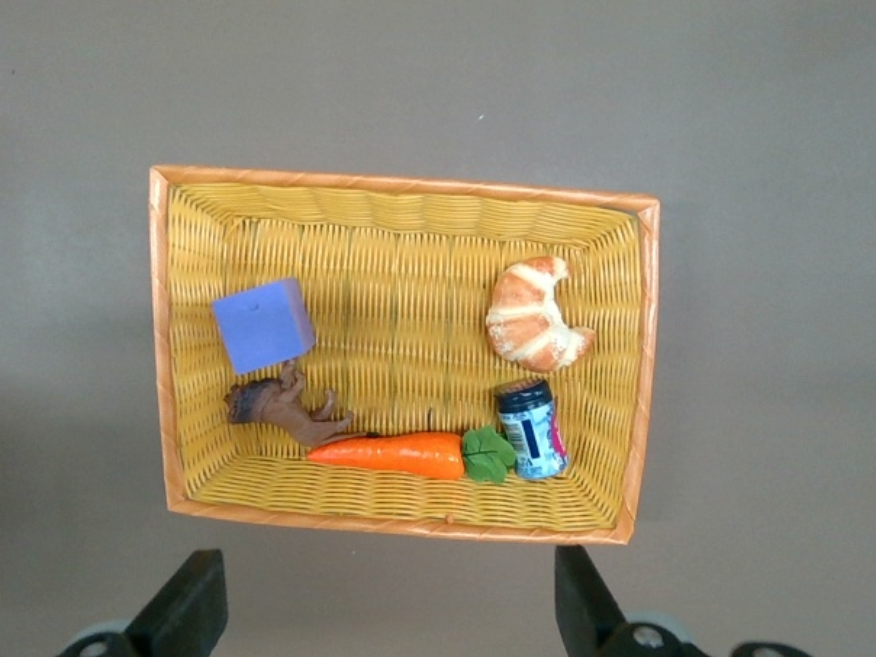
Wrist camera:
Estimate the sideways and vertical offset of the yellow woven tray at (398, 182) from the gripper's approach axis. 1.0 cm to the left / 15.5 cm up
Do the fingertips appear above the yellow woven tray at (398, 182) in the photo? no
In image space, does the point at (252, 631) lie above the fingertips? no
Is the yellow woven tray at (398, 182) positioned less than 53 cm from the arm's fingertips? yes
